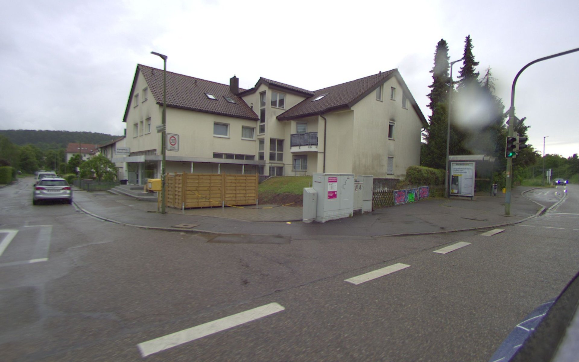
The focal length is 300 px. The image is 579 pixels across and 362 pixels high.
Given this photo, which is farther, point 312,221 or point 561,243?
point 312,221

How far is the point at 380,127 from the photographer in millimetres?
23012

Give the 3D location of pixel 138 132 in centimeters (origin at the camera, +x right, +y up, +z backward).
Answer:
(-1283, 380, -2609)

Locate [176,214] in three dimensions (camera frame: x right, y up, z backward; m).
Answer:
(-4.10, -1.33, -11.26)

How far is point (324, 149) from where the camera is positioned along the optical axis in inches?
871

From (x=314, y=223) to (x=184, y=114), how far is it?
17.0m

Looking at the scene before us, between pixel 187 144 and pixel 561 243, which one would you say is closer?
pixel 561 243

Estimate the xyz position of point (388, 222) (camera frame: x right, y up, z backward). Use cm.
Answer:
(335, -141, -975)

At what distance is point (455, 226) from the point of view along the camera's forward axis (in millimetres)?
9362

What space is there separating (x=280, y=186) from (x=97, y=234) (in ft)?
38.6

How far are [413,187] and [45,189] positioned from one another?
19917 mm

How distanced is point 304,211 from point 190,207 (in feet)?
19.4

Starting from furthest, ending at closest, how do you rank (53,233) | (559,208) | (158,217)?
(559,208) > (158,217) > (53,233)

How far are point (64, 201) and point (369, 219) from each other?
59.8 feet

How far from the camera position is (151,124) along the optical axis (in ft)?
75.3

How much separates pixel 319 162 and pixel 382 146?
205 inches

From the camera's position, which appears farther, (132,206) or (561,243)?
(132,206)

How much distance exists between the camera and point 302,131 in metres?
24.9

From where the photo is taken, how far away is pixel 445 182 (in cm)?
2039

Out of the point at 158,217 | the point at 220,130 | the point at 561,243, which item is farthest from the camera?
the point at 220,130

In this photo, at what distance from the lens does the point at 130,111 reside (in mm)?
28615

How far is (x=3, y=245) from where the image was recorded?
6485 mm

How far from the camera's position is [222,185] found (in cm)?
1394
